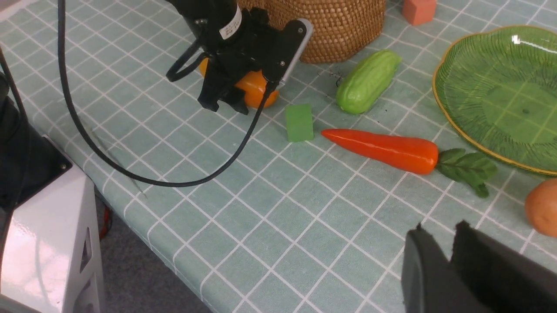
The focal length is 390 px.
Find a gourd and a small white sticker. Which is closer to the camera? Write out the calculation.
Gourd: at (368, 79), depth ≈ 52.5 cm
Small white sticker: at (229, 29), depth ≈ 40.9 cm
Compare the depths: 40.9 < 52.5
Closer to the camera: small white sticker
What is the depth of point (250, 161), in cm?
51.4
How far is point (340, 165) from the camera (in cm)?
49.9
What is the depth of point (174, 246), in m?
0.45
